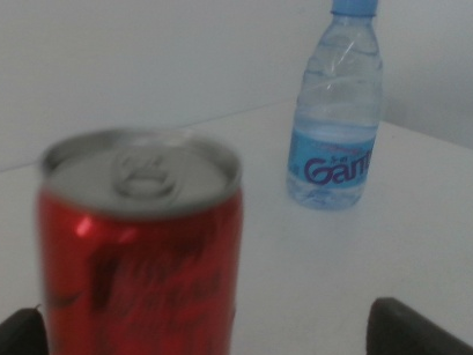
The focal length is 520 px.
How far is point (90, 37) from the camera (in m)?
0.482
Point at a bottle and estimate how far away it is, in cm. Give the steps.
Position in the image: (339, 102)
Edges: (299, 96), (381, 110)
Size in pixels = √((381 - 299)² + (110 - 96)²) = 83 px
Physical size ≈ 6.2 cm
Depth = focal length · physical size / size in pixels = 520 · 6.2 / 83 = 38.8 cm
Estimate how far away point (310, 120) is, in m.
0.402
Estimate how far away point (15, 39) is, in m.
0.441
